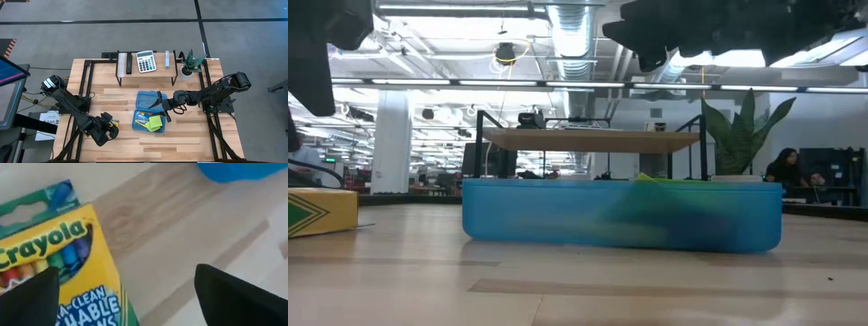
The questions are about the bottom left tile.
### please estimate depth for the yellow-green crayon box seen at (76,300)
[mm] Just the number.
146

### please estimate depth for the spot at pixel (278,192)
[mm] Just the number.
279

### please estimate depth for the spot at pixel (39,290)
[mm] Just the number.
78

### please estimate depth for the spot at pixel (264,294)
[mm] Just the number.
85

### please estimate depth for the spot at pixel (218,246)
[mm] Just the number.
243

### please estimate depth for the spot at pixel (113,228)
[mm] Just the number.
191

